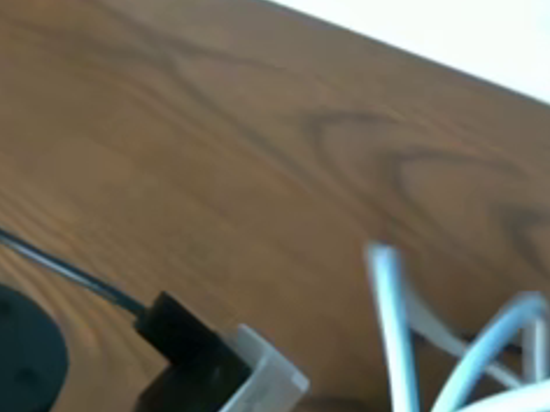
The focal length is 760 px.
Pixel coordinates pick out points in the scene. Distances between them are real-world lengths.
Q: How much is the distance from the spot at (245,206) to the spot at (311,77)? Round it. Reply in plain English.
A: Roughly 14 cm in a straight line.
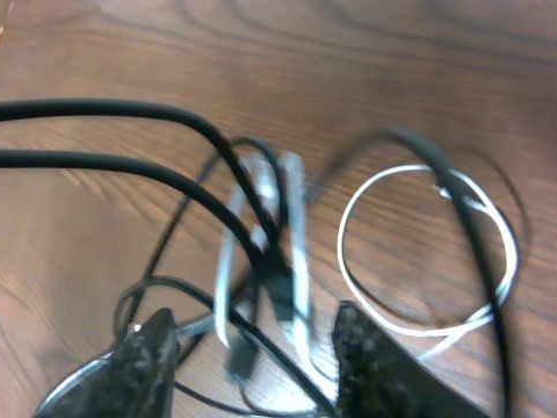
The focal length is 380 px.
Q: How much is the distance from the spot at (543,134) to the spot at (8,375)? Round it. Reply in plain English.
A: Roughly 64 cm in a straight line.
